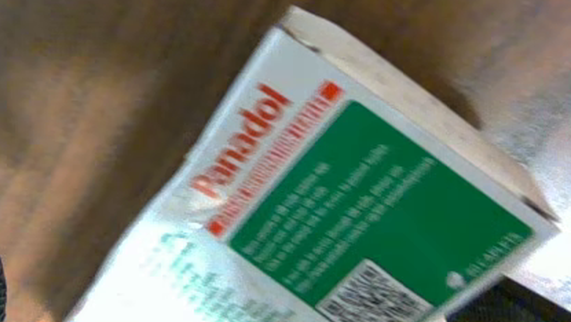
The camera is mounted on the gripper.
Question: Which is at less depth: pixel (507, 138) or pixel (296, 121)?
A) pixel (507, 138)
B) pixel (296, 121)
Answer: B)

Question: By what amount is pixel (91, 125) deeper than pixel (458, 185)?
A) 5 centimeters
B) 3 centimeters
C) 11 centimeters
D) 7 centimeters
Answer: B)

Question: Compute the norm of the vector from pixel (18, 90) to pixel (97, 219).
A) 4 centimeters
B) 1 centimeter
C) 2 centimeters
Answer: A)

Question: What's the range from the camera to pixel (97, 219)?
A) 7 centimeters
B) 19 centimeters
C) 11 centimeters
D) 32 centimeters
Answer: C)

